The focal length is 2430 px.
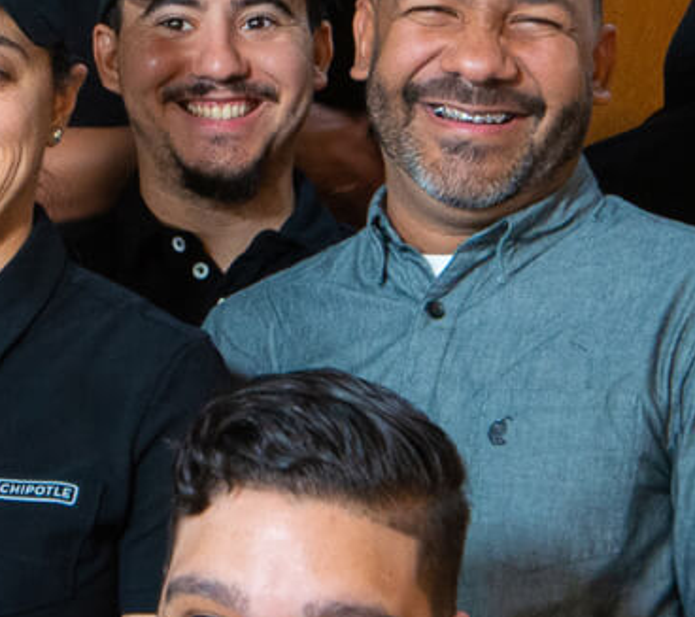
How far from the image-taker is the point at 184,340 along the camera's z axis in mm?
2185

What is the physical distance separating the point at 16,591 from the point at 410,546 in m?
0.41

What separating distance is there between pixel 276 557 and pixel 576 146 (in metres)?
0.73

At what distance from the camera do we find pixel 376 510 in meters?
1.84

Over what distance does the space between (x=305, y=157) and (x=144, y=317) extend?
0.95 meters

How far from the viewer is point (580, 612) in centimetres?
219

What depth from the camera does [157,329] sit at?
2198 mm

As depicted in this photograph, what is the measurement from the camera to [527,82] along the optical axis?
237 cm

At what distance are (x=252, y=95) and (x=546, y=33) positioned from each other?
507 millimetres

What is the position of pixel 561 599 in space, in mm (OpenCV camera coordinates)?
(194, 263, 2188)

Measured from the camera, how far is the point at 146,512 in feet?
6.93

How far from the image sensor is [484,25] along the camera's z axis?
2.38 m

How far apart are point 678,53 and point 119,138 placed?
0.77m

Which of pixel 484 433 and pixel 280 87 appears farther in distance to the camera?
pixel 280 87

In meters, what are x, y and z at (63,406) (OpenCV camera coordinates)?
(-0.25, 0.09, 2.15)

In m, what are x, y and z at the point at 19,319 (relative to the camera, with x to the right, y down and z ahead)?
(-0.30, 0.01, 2.21)

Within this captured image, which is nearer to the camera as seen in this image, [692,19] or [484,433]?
[484,433]

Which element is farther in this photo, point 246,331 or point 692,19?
point 692,19

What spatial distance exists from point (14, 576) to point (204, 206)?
2.69ft

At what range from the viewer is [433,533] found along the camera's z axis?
1.88m

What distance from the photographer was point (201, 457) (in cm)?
188
